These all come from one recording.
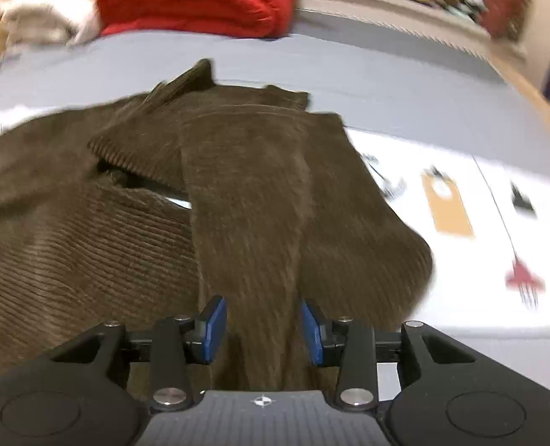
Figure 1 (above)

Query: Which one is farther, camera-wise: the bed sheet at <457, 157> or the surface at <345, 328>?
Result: the bed sheet at <457, 157>
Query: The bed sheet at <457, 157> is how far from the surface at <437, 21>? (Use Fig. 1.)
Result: roughly 1.056 metres
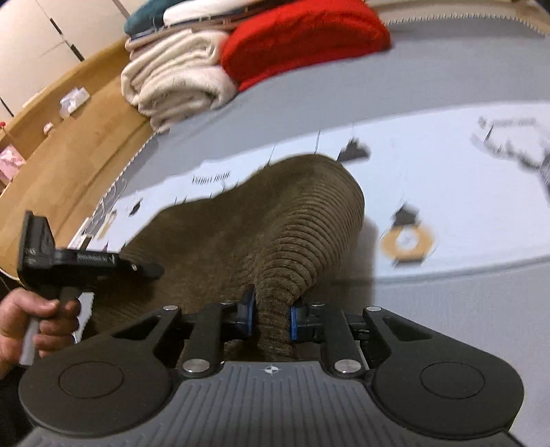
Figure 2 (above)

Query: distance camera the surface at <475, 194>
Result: roughly 0.278 metres
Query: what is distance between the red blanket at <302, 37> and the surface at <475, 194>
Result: roughly 0.749 metres
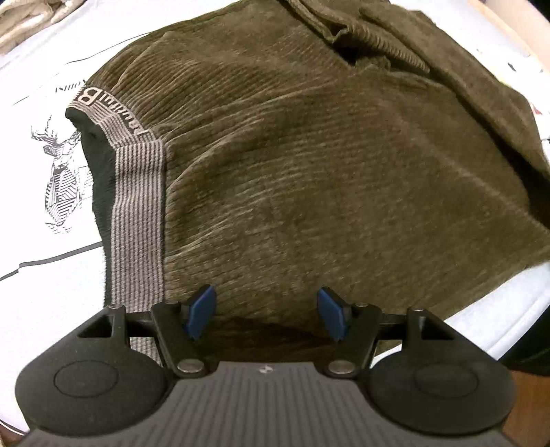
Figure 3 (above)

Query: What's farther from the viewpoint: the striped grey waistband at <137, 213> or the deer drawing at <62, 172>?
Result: the deer drawing
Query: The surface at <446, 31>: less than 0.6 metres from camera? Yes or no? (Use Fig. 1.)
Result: no
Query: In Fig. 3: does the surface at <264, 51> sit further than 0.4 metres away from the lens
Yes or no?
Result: no
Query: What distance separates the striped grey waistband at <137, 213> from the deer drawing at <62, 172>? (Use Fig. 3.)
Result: roughly 0.139 metres
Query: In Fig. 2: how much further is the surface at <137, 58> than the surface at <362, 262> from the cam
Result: roughly 0.610 metres
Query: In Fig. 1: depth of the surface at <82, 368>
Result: roughly 0.058 metres
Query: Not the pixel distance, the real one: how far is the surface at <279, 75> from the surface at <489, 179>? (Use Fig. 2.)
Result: roughly 0.872 metres
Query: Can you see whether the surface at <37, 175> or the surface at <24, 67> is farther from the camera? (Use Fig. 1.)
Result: the surface at <24, 67>
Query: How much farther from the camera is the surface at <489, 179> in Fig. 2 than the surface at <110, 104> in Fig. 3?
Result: 0.066 metres
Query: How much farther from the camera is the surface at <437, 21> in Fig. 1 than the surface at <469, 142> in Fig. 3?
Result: 0.843 metres
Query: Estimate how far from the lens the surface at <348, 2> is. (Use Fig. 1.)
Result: roughly 1.116 metres
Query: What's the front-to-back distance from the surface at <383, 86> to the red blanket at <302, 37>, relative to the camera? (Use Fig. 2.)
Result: roughly 0.151 metres
